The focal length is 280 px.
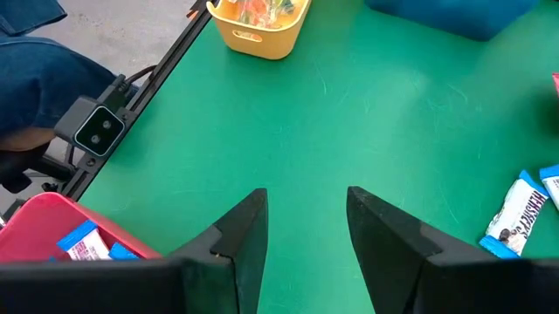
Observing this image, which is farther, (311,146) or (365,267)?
(311,146)

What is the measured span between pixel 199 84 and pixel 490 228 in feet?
1.120

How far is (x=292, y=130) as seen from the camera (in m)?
0.313

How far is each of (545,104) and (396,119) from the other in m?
0.174

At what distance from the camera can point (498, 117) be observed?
1.031 ft

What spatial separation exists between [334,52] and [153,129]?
234 millimetres

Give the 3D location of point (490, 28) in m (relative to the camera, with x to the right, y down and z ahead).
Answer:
(0.252, -0.152, 0.333)

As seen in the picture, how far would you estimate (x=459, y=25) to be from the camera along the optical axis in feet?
1.135

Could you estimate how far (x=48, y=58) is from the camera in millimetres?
450

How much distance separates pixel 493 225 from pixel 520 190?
47 mm

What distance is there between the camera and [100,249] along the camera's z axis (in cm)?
25.7

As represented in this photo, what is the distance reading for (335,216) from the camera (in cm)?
27.8

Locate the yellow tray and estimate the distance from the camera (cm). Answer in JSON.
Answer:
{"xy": [261, 25], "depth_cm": 31.7}

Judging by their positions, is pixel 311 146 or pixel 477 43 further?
pixel 477 43

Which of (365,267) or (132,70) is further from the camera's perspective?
(132,70)

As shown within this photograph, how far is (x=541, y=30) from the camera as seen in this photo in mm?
358

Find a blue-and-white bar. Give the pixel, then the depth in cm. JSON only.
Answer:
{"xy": [515, 214], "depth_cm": 26.4}

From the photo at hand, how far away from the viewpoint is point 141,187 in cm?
29.2

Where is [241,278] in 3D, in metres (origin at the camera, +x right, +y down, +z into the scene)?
(-0.009, 0.029, 0.066)
